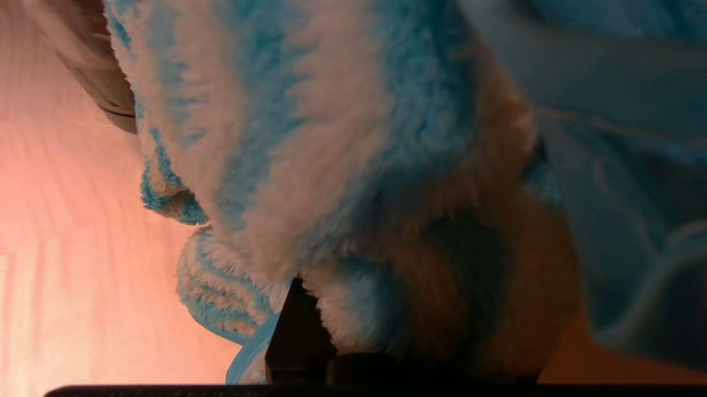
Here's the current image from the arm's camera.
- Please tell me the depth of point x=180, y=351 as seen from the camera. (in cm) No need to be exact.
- Looks like 24 centimeters.
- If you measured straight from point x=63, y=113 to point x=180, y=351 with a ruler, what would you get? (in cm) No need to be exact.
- I'd say 25 centimeters.
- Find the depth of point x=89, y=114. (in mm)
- Close to 327 millimeters.
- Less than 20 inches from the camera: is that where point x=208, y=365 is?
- yes
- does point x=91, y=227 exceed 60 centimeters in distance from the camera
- no
